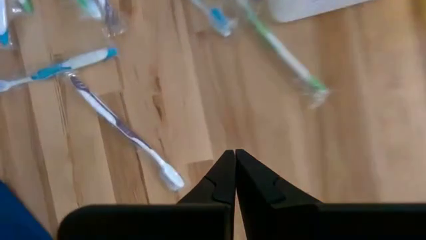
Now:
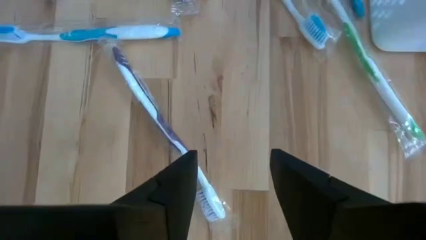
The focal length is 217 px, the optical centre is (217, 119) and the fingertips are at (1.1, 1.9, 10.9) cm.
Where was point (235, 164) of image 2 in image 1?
[184, 144]
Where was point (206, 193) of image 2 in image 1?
[165, 172]
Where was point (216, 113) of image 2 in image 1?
[161, 108]
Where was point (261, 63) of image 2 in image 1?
[186, 59]
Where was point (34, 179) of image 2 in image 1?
[48, 190]
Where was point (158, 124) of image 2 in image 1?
[118, 128]
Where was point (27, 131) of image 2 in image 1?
[33, 157]
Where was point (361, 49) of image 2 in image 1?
[260, 28]
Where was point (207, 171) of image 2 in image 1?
[165, 155]
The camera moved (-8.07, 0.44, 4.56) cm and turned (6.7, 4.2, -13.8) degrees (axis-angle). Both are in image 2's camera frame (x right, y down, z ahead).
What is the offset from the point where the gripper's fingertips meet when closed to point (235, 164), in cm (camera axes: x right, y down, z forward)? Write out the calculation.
Match in image 1: (184, 144)
Lens distortion: small
Corrected for the turn = (184, 144) rotated by (-6.7, -4.2, 13.8) degrees = (159, 160)
Shift in x = 159 − 235 = -76 px
Pixels from centre = 159 − 217 = -58 px
Depth = (focal length × move right − pixels from centre × move ahead) ÷ shift = (217 × (-8.07) − (-58) × 4.56) ÷ (-76) = (-1751.19 − (-264.48)) ÷ (-76) = -1486.71 ÷ (-76) = 19.6 cm
Right of the camera = (x − centre x) × depth ÷ focal length = (235 − 217) × 19.6 ÷ 217 = 1.6 cm
Down from the camera = (y − centre y) × depth ÷ focal length = (164 − 119) × 19.6 ÷ 217 = 4.1 cm
From the fingertips = (right, down, depth) − fingertips = (1.6, 4.1, 19.6) − (1.1, 1.9, 10.9) = (0.5, 2.2, 8.7) cm
Between the fingers? no
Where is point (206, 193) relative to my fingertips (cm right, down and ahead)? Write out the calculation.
Match in image 1: (165, 172)
Lens distortion: small
Corrected for the turn = (165, 172) rotated by (-6.7, -4.2, 13.8) degrees = (131, 184)
Shift in x = 131 − 206 = -75 px
Pixels from centre = 131 − 217 = -86 px
Depth = (focal length × move right − pixels from centre × move ahead) ÷ shift = (217 × (-8.07) − (-86) × 4.56) ÷ (-75) = (-1751.19 − (-392.16)) ÷ (-75) = -1359.03 ÷ (-75) = 18.1 cm
Right of the camera = (x − centre x) × depth ÷ focal length = (206 − 217) × 18.1 ÷ 217 = -0.9 cm
Down from the camera = (y − centre y) × depth ÷ focal length = (193 − 119) × 18.1 ÷ 217 = 6.2 cm
From the fingertips = (right, down, depth) − fingertips = (-0.9, 6.2, 18.1) − (1.1, 1.9, 10.9) = (-2.0, 4.3, 7.2) cm
Between the fingers? no
